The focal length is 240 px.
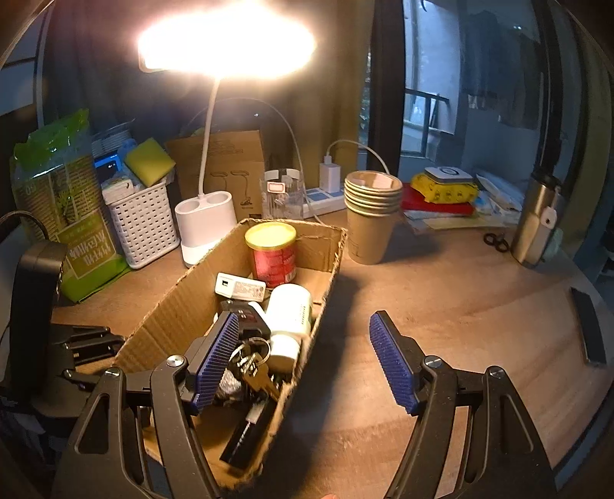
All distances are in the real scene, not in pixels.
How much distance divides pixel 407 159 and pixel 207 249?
218.1 cm

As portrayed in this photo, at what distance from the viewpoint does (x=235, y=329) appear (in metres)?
0.11

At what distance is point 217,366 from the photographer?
85 mm

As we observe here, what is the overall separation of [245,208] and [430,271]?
1.010ft

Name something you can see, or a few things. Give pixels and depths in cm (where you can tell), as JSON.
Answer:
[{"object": "steel flask", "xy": [535, 223]}, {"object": "green packet", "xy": [65, 215]}, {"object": "white bottle", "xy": [288, 311], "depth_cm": 19.8}, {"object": "black strip", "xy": [589, 326]}]

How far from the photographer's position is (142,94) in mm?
323

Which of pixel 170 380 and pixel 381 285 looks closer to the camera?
pixel 170 380

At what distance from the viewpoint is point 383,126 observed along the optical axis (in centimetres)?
50.4

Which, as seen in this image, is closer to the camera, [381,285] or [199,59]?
[199,59]

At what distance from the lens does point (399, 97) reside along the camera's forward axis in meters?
0.46

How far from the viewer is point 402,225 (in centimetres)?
40.4

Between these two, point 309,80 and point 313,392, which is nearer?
point 313,392

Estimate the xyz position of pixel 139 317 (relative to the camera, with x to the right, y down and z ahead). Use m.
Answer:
(-0.208, 0.084, 0.239)

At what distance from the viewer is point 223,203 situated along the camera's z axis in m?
0.33

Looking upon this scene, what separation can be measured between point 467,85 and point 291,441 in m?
1.99

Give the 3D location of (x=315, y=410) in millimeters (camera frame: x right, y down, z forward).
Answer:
(10, 134, 165)

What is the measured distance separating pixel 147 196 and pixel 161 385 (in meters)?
0.31

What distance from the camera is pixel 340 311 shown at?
0.26 metres
